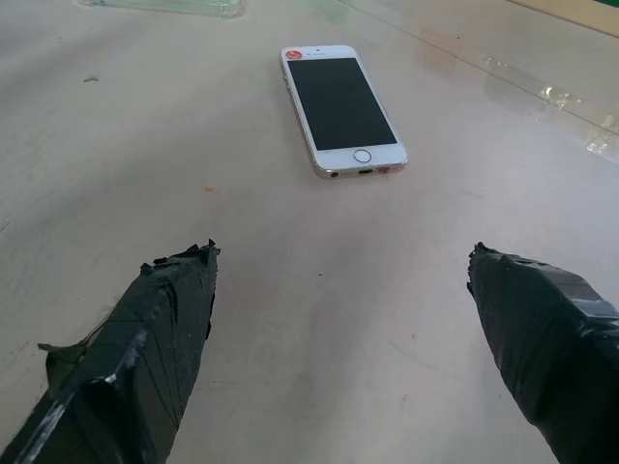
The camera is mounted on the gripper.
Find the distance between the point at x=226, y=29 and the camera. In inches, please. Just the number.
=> 11.0
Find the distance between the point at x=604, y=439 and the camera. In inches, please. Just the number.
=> 2.4
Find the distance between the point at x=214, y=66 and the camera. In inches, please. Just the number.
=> 10.0
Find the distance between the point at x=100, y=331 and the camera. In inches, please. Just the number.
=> 2.5
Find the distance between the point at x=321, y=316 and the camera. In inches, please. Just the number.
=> 6.4
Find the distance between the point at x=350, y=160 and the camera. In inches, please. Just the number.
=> 8.3
